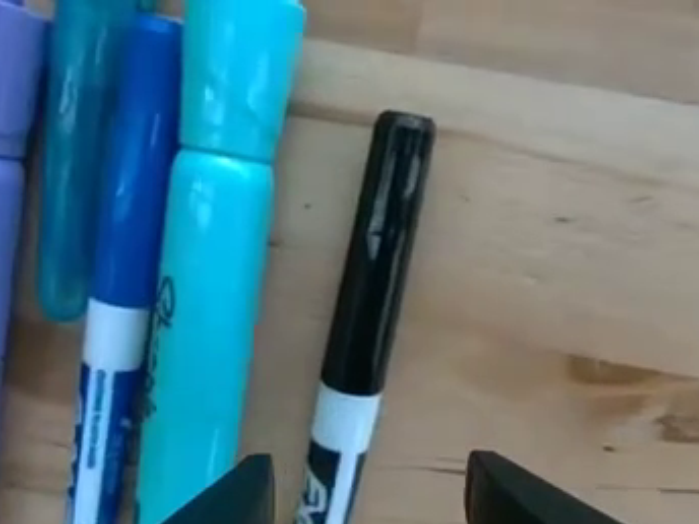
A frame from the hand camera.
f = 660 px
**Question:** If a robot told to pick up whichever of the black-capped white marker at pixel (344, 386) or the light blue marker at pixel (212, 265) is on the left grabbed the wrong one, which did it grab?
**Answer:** The black-capped white marker.

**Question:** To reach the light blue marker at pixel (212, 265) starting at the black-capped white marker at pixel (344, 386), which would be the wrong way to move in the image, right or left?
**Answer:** Right.

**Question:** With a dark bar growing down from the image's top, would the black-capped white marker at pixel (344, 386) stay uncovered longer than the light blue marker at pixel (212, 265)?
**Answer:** Yes.

